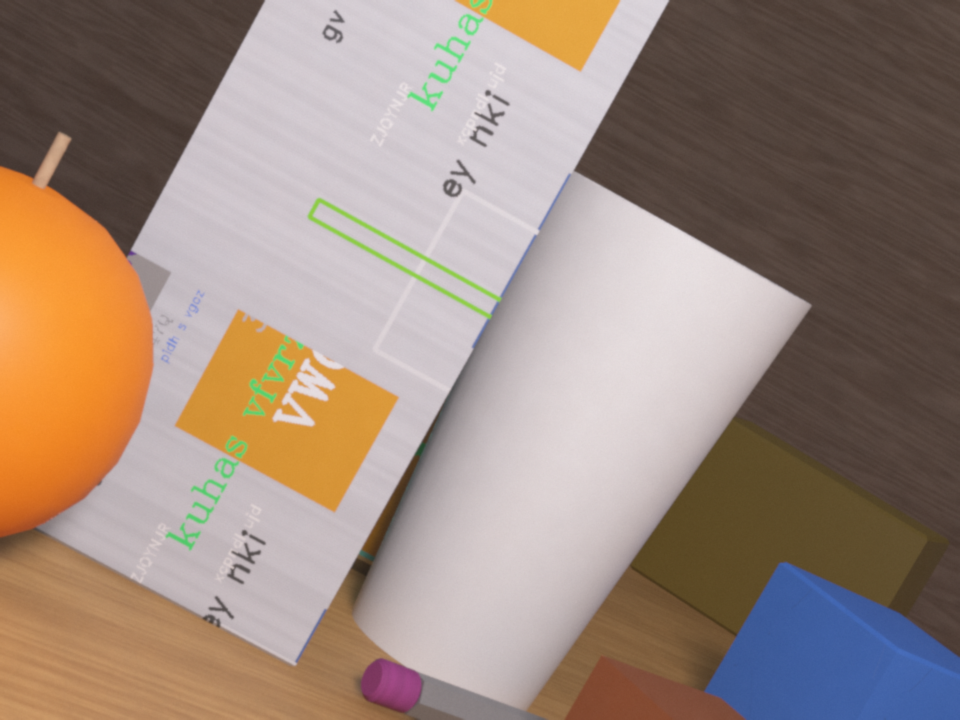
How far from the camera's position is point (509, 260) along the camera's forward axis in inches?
16.26

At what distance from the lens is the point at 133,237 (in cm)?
321.2

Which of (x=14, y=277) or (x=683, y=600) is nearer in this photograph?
(x=14, y=277)

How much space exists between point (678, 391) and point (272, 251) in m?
0.098

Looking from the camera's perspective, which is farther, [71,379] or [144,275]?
[144,275]

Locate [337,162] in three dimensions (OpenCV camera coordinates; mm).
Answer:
(-28, -38, 410)

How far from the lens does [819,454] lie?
2.979 m

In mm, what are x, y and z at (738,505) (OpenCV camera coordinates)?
(90, 51, 732)

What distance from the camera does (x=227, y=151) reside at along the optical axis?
16.11 inches

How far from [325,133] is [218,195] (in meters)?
0.024

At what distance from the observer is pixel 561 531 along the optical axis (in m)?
0.461

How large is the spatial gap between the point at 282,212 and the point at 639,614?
11.73 inches

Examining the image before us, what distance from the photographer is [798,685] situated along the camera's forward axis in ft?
1.796

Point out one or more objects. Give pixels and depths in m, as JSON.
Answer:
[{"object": "cup", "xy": [566, 442], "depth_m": 0.456}]

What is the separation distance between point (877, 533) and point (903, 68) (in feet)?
7.674

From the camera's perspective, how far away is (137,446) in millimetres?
417

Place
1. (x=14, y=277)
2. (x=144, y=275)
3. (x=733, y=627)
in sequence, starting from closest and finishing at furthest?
(x=14, y=277)
(x=144, y=275)
(x=733, y=627)

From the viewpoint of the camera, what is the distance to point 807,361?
2984 mm
